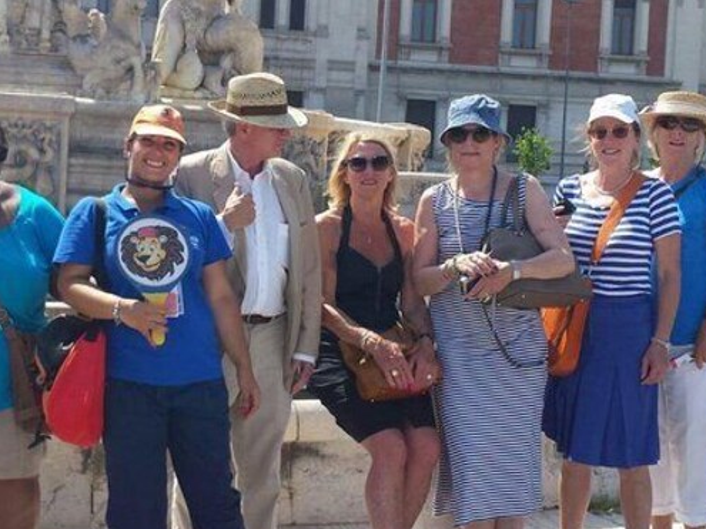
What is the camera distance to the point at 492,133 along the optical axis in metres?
5.23

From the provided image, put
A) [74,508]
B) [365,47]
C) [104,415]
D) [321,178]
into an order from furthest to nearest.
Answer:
[365,47]
[321,178]
[74,508]
[104,415]

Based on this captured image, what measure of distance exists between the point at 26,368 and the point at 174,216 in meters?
0.78

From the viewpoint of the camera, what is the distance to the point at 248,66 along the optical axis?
13871 millimetres

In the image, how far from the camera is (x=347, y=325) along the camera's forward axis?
17.0 feet

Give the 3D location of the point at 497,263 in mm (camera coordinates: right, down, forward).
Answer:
(566, -6, 5005)

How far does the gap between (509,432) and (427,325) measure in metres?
0.56

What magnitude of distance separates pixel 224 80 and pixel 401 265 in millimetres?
8912

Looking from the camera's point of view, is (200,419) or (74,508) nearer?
(200,419)

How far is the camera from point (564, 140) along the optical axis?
4398cm

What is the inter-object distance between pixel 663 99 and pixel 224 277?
2.24m

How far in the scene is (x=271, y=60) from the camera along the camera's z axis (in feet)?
145

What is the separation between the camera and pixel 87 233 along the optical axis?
15.3 ft

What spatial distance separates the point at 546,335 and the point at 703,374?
2.63ft

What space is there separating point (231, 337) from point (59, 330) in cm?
64

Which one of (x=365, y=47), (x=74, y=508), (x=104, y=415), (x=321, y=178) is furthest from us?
(x=365, y=47)

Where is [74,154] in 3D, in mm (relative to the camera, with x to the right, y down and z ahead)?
(-2692, -1063, 12220)

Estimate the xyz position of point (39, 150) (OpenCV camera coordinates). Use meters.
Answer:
(-2.96, -1.08, 11.91)

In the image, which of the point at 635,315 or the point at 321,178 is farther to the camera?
the point at 321,178

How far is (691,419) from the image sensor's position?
18.7 feet

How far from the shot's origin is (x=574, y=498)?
5.66 m

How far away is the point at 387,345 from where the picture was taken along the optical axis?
16.6 ft
